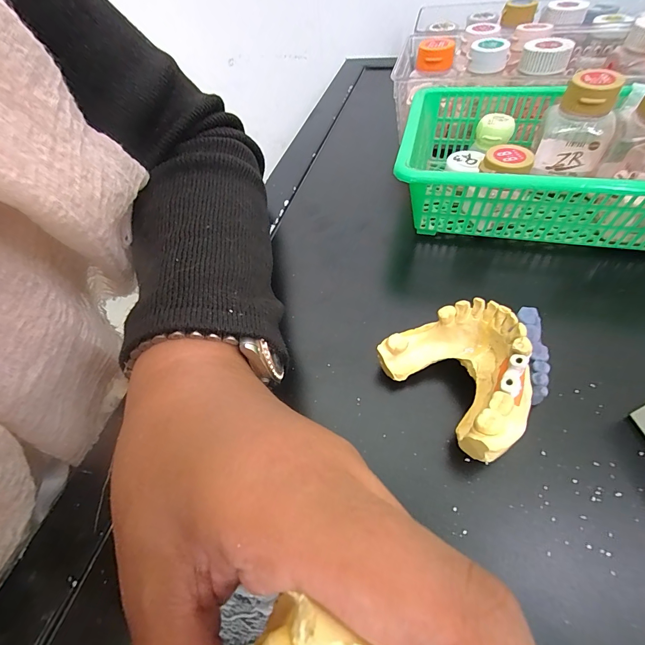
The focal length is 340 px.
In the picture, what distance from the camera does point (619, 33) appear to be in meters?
0.308

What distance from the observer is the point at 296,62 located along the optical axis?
53.5 cm

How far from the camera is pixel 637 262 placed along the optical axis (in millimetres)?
219

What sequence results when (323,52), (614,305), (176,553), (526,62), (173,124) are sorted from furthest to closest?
(323,52) → (526,62) → (614,305) → (173,124) → (176,553)

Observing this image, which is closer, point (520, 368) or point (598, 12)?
point (520, 368)

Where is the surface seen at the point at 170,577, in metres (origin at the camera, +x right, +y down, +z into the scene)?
(-0.034, 0.058, 0.077)

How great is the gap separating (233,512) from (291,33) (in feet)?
2.062

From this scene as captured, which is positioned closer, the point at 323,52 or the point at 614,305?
the point at 614,305

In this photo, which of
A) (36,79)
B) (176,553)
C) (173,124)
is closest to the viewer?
(176,553)

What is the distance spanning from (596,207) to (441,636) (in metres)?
0.232

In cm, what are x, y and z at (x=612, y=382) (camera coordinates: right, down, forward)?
(20.8, 4.3, 24.2)

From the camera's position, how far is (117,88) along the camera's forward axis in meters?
0.176

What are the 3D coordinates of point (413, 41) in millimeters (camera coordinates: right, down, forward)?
(91, -281, 338)

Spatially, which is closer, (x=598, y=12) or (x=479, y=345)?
(x=479, y=345)

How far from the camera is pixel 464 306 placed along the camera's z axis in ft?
0.542

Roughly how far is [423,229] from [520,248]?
0.068m

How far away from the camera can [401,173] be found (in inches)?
8.01

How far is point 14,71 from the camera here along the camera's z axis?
0.116 metres

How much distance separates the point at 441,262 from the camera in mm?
265

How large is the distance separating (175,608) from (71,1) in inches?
9.26

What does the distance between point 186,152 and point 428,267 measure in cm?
19.0

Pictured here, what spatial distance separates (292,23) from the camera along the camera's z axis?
47.8 cm

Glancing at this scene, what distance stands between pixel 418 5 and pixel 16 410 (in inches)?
20.19
